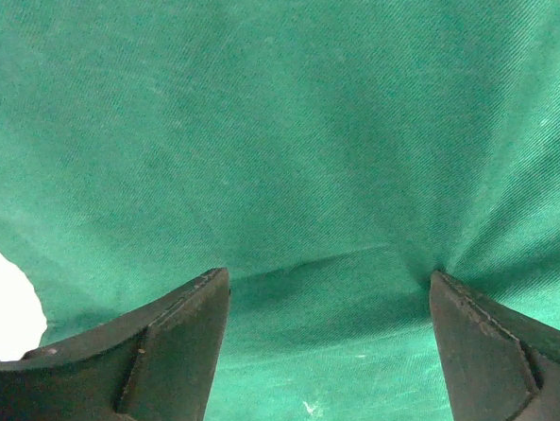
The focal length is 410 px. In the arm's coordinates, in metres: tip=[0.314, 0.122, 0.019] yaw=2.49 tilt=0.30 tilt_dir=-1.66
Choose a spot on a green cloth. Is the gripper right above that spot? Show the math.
Green cloth: pixel (328, 146)
Where the gripper would land: (330, 270)
Error right in the picture ≈ 0.000 m
Error up in the picture ≈ 0.050 m
Picture right, in the arm's axes = (cos(yaw), sin(yaw)) = (cos(2.49), sin(2.49)) = (-0.795, 0.606)
Picture up, in the arm's axes = (-sin(yaw), cos(yaw)) = (-0.606, -0.795)
Move = error right × picture right + error up × picture up = 0.000 × (-0.795, 0.606) + 0.050 × (-0.606, -0.795) = (-0.030, -0.040) m
New position = tip + move = (0.314, 0.122) + (-0.030, -0.040) = (0.284, 0.082) m
Length of the move = √((-0.030)² + (-0.040)²) = 0.050 m
Lined up (within 0.02 m)? 0.050 ≥ 0.02, so no
